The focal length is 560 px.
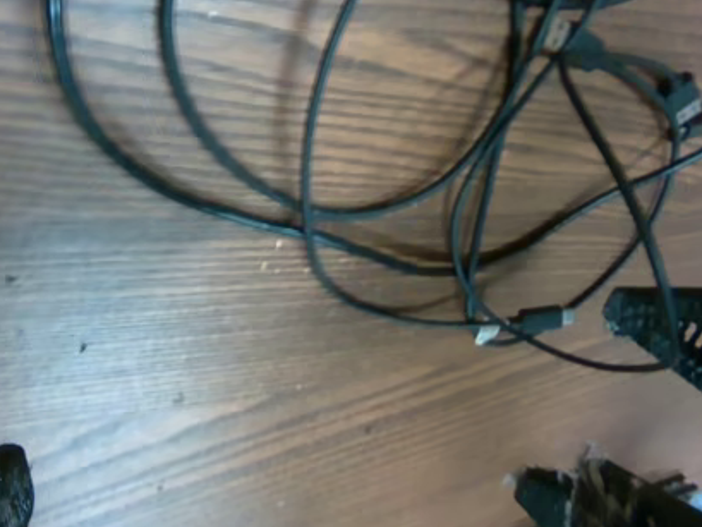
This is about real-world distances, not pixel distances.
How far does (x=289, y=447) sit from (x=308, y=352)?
60 millimetres

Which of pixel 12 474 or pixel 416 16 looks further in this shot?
pixel 416 16

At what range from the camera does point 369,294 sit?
26.1 cm

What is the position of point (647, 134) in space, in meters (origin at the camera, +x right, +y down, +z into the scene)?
(0.154, -0.067, 0.303)

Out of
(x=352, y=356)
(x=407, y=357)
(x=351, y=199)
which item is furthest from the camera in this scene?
(x=407, y=357)

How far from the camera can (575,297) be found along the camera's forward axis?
0.345 m

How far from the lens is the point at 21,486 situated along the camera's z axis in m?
0.087

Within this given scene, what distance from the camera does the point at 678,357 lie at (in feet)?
0.749

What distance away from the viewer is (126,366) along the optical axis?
0.215 metres

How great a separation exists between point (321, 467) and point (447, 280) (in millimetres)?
125

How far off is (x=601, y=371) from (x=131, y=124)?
0.359 metres

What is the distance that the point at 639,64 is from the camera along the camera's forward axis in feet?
0.902

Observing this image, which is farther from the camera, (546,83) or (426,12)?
(546,83)

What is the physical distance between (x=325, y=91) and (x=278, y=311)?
0.305ft

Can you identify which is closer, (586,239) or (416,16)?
(416,16)

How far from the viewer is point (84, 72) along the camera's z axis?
0.162 meters

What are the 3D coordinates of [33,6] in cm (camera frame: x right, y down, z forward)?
(-8.7, -7.1, 14.8)

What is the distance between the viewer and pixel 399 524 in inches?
14.77

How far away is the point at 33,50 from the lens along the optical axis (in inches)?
6.02

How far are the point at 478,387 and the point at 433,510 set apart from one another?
0.362ft

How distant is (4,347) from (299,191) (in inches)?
4.77

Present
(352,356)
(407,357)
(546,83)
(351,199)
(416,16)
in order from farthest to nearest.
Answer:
(407,357) > (352,356) > (546,83) > (351,199) > (416,16)

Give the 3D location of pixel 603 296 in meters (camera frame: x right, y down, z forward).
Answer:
(0.157, 0.021, 0.359)
